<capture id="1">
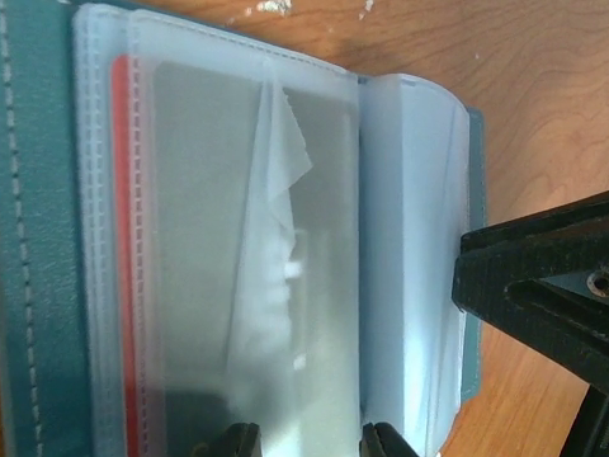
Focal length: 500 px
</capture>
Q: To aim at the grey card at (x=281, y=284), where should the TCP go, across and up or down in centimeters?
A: left 0.6 cm, up 2.7 cm
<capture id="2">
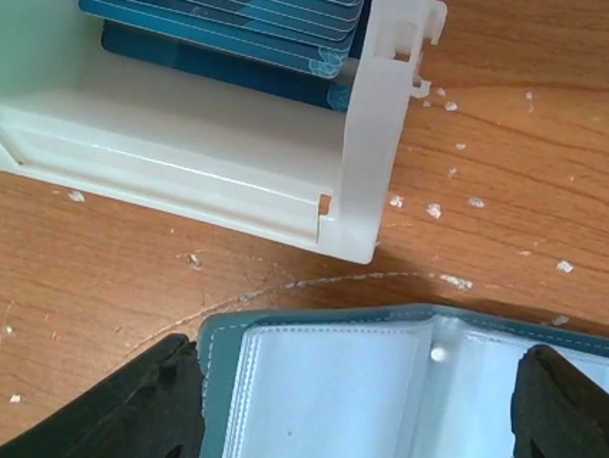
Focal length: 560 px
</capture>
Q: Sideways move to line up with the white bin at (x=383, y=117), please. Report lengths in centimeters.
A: right 0.4 cm
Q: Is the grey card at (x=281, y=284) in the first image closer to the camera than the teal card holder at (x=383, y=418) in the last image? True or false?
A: true
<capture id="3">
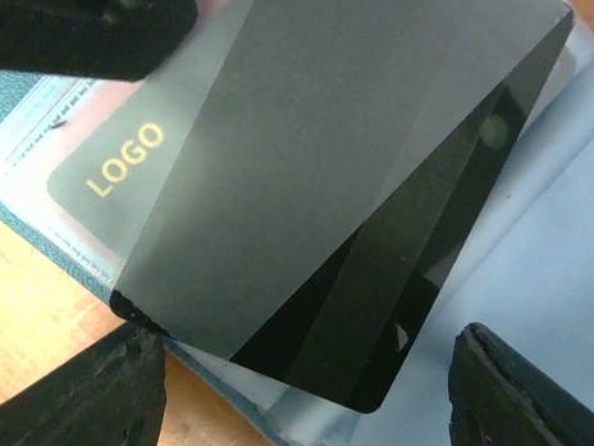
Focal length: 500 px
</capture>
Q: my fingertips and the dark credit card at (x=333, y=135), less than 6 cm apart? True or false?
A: true
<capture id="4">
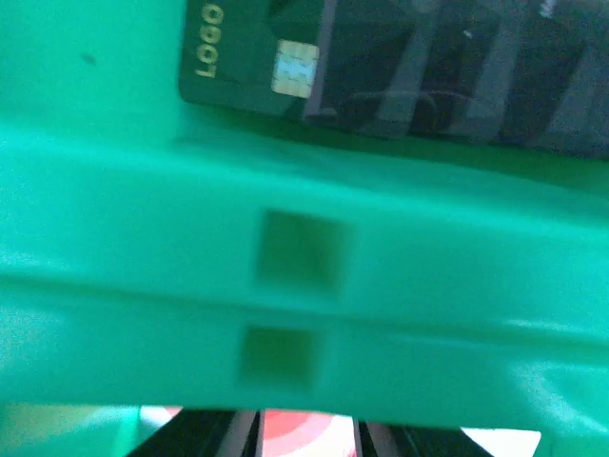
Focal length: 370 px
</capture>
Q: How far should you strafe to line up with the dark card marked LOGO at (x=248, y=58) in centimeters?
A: left 1.4 cm
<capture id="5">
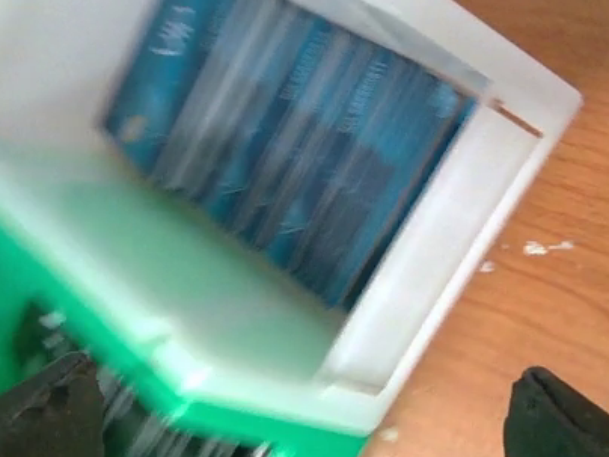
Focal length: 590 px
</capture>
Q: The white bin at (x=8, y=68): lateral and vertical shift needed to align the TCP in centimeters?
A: left 11.1 cm, up 1.1 cm
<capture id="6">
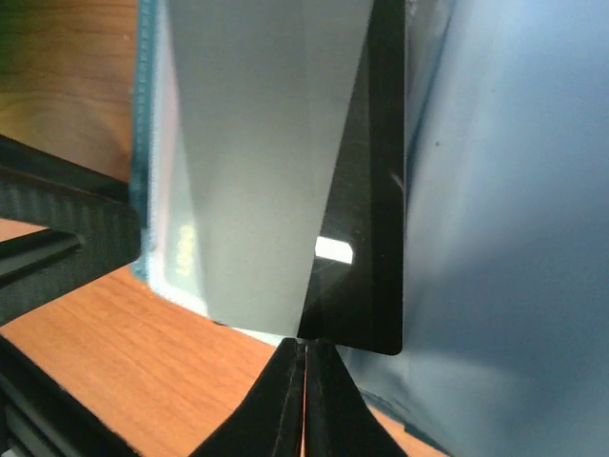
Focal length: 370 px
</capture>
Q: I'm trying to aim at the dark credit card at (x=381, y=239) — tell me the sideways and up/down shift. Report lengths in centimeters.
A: right 1.5 cm, up 3.4 cm
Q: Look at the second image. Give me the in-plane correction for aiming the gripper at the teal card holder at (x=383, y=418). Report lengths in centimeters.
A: right 0.7 cm, down 7.5 cm
